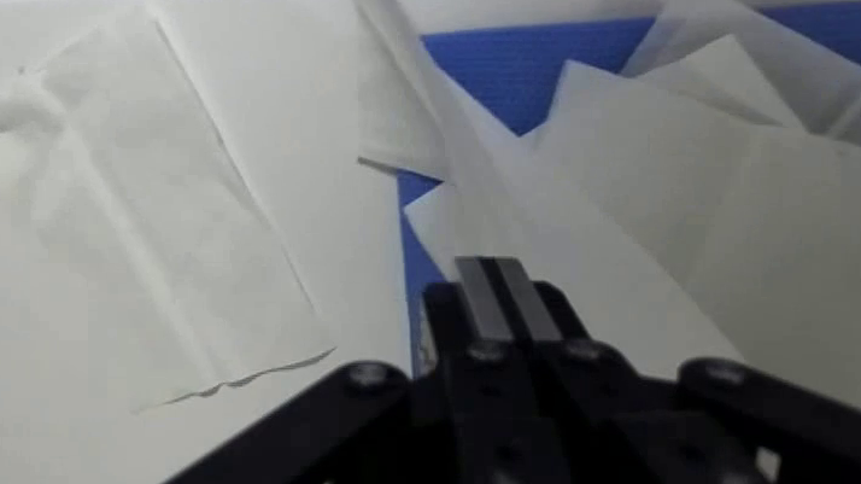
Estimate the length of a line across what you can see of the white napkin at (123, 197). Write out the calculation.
True size ≈ 19.6 cm
Opposite edges: (47, 60), (225, 381)
Size in the image = √((225 − 47)² + (381 − 60)²) = 367 px
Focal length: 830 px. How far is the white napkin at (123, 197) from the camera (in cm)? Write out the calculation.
Depth = focal length × true size / size in the image = 830 × 19.6 / 367 = 44.3 cm
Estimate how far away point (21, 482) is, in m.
0.562
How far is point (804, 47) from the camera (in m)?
0.293
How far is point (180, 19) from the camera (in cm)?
39.0
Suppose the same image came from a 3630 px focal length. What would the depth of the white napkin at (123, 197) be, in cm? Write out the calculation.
Depth = focal length × true size / size in the image = 3630 × 19.6 / 367 = 193.9 cm
